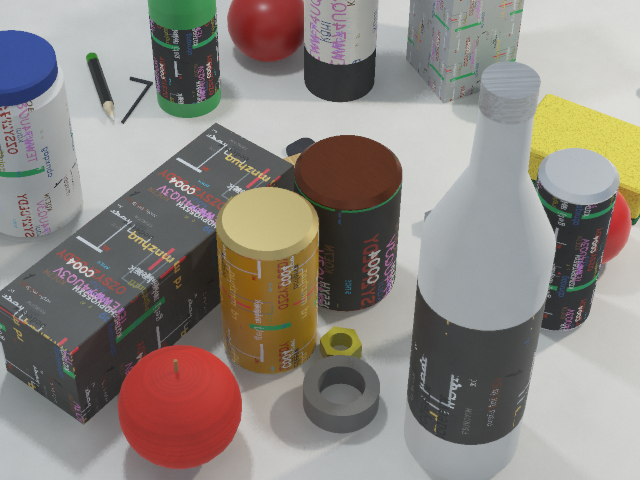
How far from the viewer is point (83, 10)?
4.032 ft

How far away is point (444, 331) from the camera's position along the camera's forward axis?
2.583 feet

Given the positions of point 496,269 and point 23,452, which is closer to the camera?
point 496,269

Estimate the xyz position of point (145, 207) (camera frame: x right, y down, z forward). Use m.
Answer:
(-0.121, -0.023, 0.947)

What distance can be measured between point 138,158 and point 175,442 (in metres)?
0.321

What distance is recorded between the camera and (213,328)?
38.18 inches

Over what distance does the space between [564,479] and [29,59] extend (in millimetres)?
461

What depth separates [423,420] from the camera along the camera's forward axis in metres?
0.858

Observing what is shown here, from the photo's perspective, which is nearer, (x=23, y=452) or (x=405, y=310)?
(x=23, y=452)

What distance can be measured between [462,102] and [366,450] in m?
0.365

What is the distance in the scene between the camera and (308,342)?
3.063 ft

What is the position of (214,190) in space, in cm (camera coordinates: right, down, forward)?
(-7.4, -3.5, 95.9)

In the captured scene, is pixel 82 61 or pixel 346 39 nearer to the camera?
pixel 346 39

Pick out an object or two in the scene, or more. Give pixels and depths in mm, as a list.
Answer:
- nut [340,339]: 956 mm
- can [578,229]: 892 mm

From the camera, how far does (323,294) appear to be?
969 mm

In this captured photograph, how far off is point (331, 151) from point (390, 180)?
0.049 meters

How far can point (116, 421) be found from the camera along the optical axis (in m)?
0.912

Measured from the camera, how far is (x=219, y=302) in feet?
3.230
